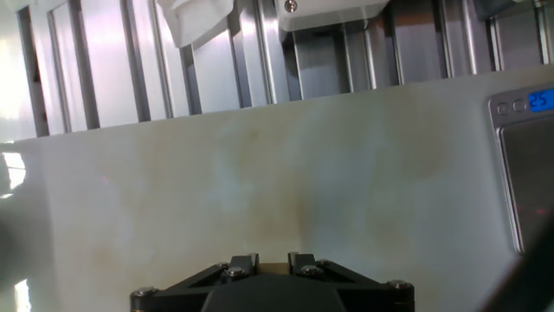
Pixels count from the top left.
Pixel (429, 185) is 0.00 metres above the table.
